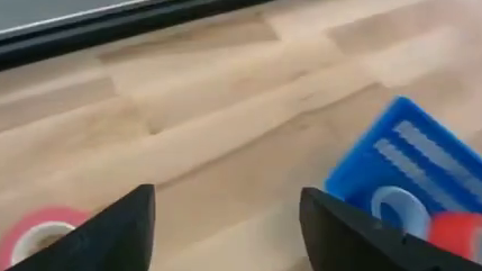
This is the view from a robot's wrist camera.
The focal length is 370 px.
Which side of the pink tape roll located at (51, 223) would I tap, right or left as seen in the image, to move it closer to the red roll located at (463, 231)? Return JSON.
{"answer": "left"}
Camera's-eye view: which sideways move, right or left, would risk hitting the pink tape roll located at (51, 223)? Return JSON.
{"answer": "left"}
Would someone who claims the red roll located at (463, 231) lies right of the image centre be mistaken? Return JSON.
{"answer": "no"}
